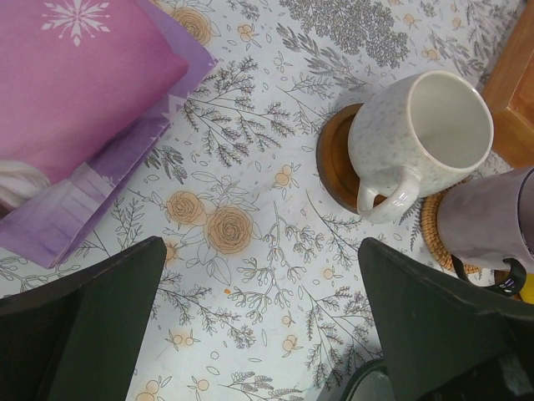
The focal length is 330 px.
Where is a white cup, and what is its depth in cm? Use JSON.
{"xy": [409, 150], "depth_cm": 22.3}
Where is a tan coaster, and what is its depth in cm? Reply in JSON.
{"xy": [429, 213], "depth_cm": 31.9}
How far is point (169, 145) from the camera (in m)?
0.26
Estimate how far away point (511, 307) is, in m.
0.07
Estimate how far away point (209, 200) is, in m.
0.27
